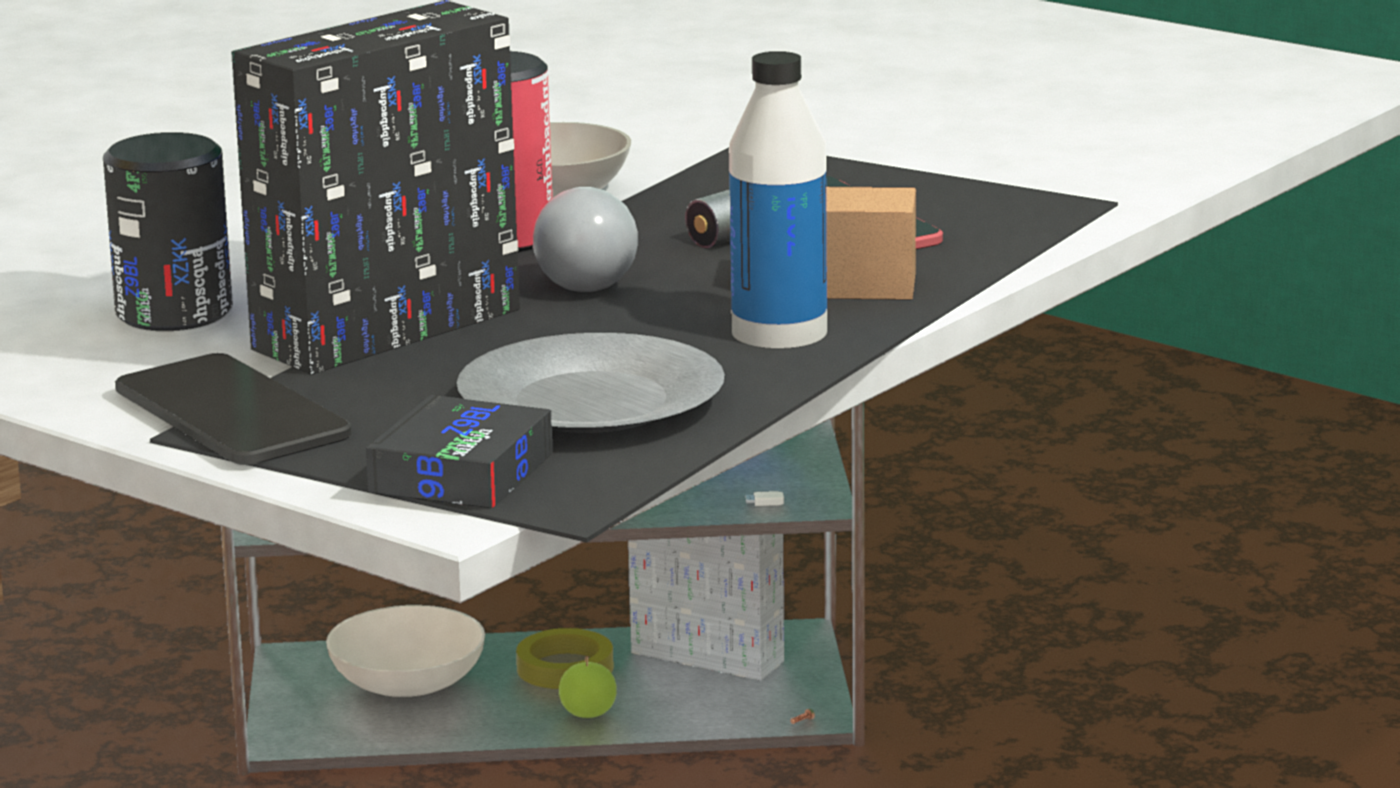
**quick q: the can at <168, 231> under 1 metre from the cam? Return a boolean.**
False

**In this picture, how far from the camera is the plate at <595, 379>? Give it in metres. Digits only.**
2.15

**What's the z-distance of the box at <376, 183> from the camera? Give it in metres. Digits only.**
2.18

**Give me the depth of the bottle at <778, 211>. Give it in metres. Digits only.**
2.18

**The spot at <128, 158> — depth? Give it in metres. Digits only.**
2.24

